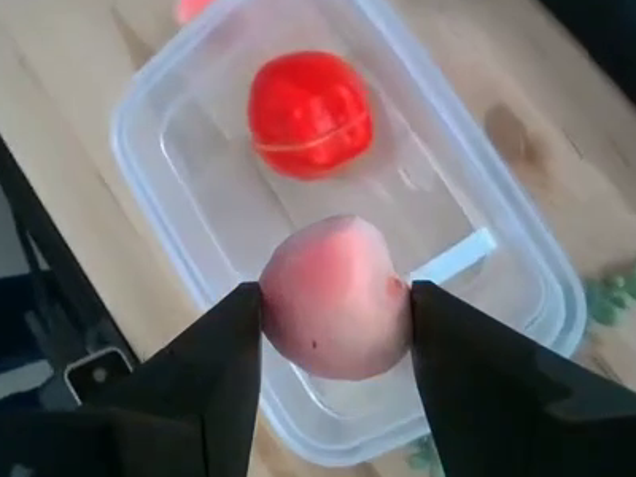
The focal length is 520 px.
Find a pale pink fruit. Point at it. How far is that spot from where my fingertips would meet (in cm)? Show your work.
Where the fingertips would meet: pixel (342, 304), depth ≈ 10.9 cm
Pale pink fruit: pixel (334, 307), depth ≈ 9.5 cm
Ahead = object depth - fingertip depth = 9.5 - 10.9 = -1.4 cm
Right of the fingertips ≈ -0.3 cm
Down from the fingertips ≈ -0.2 cm
Straight-line distance = sqrt(ahead^2 + right^2 + down^2) = sqrt((-1.4)^2 + (-0.3)^2 + (-0.2)^2) = 1.4 cm
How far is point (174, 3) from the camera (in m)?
0.30
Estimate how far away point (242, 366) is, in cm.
8.0
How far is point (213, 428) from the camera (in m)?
0.07
